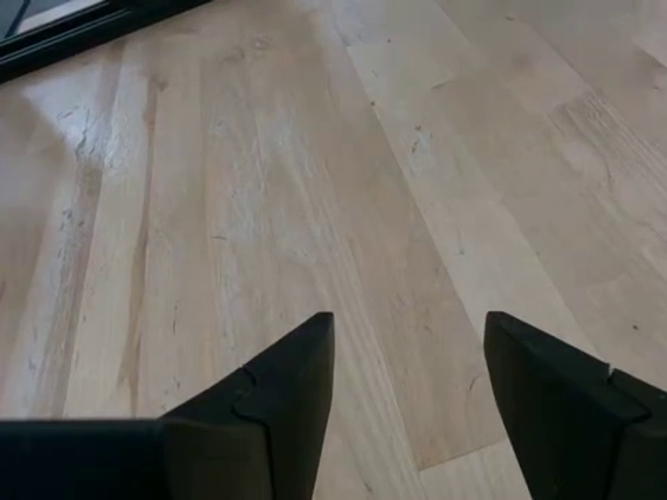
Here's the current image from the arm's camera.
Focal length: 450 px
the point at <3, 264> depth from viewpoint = 14.4 in
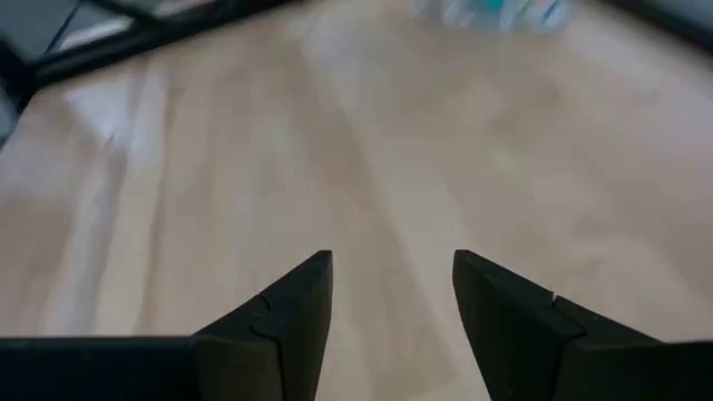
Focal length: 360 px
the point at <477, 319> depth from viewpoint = 3.5 in
